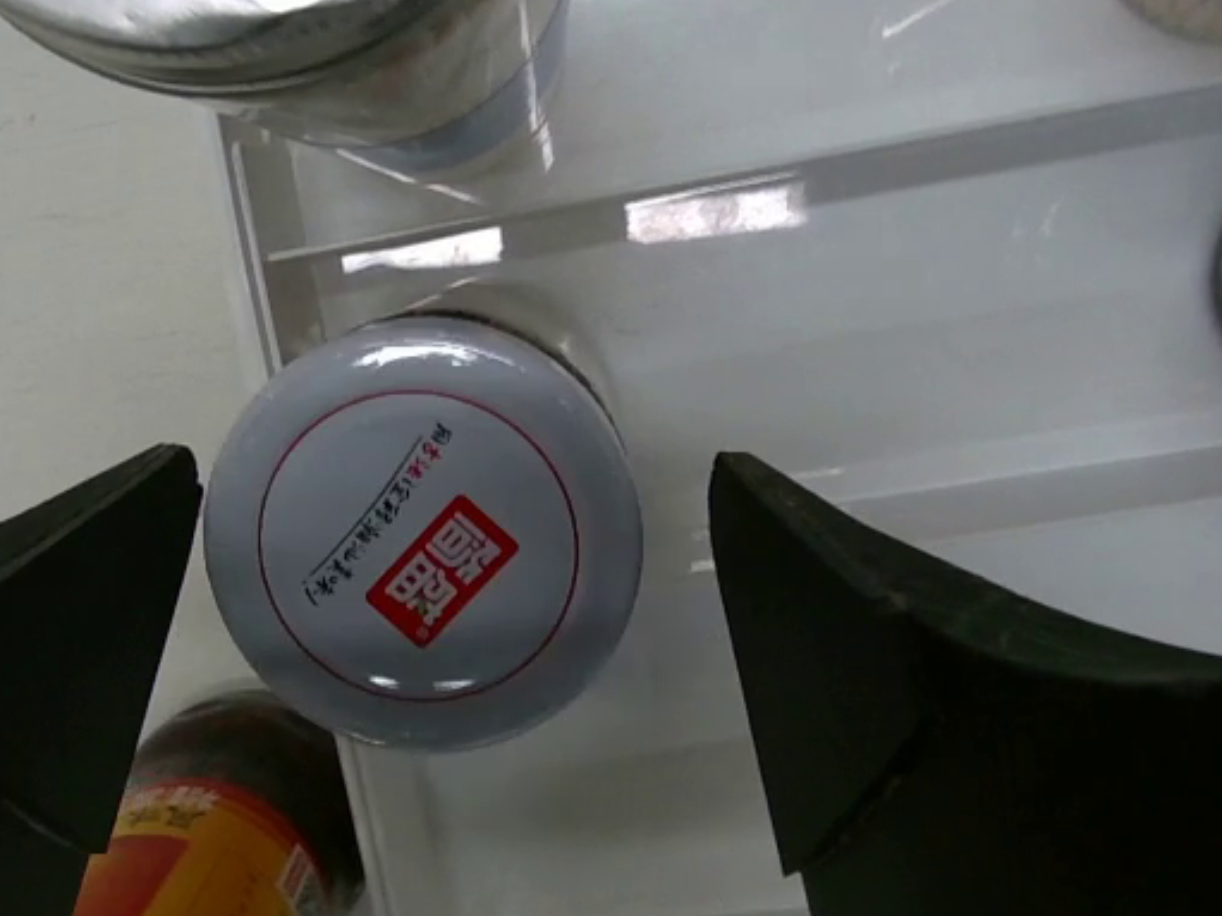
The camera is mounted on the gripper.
Depth-wise, which is further back, the white tray at pixel (x=886, y=199) or the grey-lidded jar at pixel (x=422, y=529)?
[1] the grey-lidded jar
[2] the white tray
Answer: [2] the white tray
Planning a pinch grasp: is the grey-lidded jar at pixel (x=422, y=529) narrower than the 4.3 cm finger gap?
[1] Yes
[2] No
Answer: [2] No
